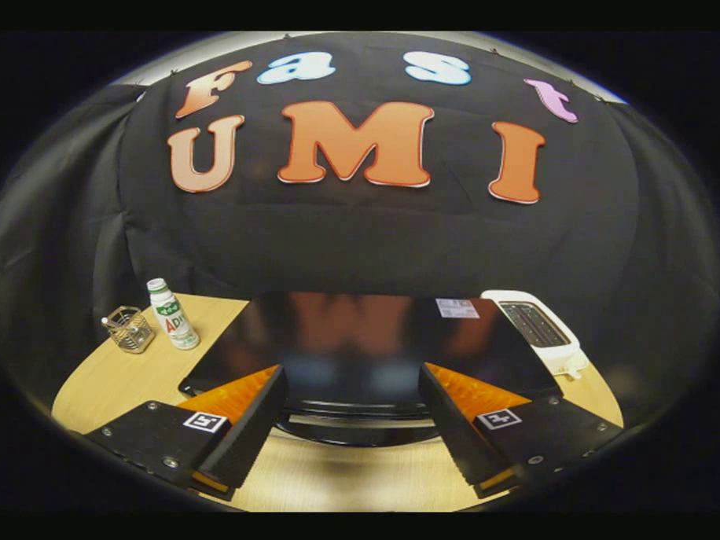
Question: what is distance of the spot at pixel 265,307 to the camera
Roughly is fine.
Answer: roughly 32 centimetres

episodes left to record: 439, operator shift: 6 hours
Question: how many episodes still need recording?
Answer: 439 episodes

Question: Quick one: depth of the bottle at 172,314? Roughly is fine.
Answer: roughly 41 centimetres

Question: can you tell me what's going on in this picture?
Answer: a two-jawed gripper is held over a wooden table with a shiny black panel and a few small items on it, in front of a black curtain with colourful letters.

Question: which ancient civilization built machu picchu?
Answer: the inca

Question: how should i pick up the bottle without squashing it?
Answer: grip it gently around the middle

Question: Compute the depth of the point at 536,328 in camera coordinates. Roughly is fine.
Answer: roughly 36 centimetres

